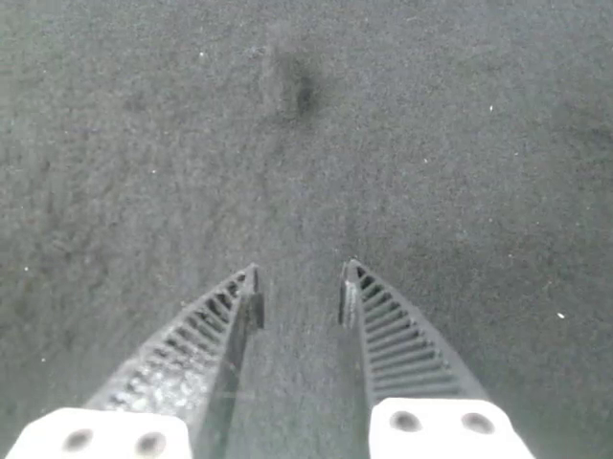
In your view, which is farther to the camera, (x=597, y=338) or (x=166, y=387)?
(x=597, y=338)

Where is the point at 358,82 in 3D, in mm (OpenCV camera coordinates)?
(24, -59, 181)

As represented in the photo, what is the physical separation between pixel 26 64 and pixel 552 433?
262 mm

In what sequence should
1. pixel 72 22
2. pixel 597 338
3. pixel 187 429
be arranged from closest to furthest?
pixel 187 429 → pixel 597 338 → pixel 72 22

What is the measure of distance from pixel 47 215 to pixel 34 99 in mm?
57

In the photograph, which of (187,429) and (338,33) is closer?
(187,429)

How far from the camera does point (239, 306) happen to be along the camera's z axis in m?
0.111

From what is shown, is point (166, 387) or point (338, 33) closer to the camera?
point (166, 387)

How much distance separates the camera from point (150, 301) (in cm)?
16.9

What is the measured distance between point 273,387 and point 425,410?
0.088 m

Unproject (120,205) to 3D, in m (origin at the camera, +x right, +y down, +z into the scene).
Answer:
(-0.075, -0.008, 0.181)

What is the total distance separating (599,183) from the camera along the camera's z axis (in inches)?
6.28

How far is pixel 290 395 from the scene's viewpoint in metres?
0.154

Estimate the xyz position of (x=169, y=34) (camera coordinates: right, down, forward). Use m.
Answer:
(-0.060, -0.086, 0.199)

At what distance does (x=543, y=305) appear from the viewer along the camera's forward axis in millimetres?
152

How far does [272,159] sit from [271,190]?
0.014 metres

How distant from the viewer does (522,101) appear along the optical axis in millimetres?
171

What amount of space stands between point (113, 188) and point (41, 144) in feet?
0.137

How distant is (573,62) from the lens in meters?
0.172

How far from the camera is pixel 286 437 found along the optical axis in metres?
0.151

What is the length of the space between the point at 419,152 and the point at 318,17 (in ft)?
0.250

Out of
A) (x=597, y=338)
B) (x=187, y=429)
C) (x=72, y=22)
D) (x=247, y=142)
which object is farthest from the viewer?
(x=72, y=22)

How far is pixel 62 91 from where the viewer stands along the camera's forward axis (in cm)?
19.8
